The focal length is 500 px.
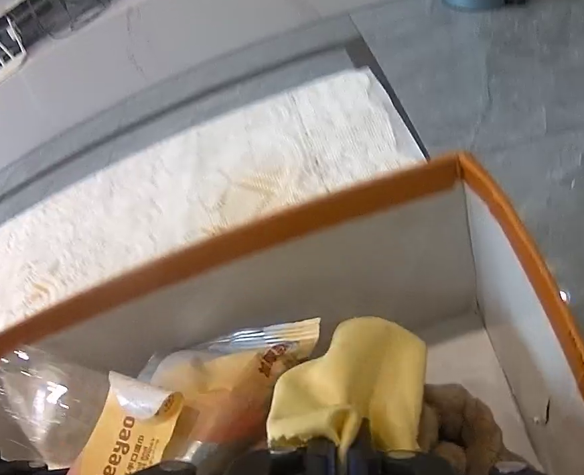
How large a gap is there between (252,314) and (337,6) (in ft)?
4.933

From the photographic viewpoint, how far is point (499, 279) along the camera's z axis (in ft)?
0.609

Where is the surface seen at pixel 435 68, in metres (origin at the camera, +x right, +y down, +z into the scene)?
(0.332, -0.414, 1.135)

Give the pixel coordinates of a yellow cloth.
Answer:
(351,382)

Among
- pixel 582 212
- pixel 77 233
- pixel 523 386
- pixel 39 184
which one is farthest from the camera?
pixel 39 184

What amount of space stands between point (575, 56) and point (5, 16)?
1.844 m

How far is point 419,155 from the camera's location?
0.352 meters

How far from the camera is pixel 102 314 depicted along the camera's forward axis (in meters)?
0.196

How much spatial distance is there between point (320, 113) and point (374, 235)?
240 millimetres

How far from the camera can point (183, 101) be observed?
1446 mm

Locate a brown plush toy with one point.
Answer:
[461, 429]

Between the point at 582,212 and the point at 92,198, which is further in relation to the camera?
the point at 582,212

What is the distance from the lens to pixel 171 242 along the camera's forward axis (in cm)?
37.7

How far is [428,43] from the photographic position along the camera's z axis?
4.018 feet

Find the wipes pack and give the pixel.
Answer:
(130, 435)

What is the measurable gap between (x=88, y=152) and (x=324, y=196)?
1469mm

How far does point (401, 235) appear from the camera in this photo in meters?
0.204

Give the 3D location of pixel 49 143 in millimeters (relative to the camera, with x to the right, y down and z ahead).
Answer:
(-881, -366, 1669)

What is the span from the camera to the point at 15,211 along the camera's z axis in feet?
4.742

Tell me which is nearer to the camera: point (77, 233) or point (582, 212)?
point (77, 233)
